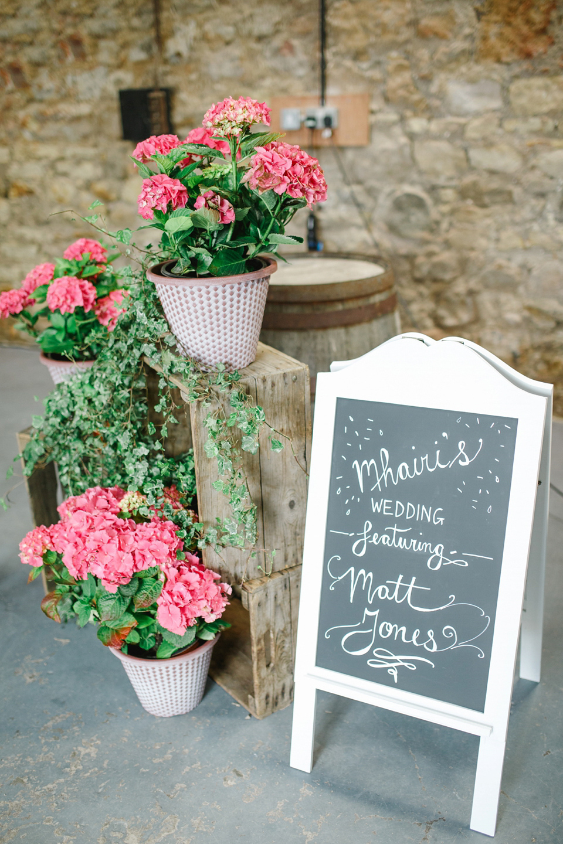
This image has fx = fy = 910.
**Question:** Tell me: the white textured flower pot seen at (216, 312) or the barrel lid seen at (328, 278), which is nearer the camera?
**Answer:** Checking the white textured flower pot seen at (216, 312) against the barrel lid seen at (328, 278), the one with less depth is the white textured flower pot.

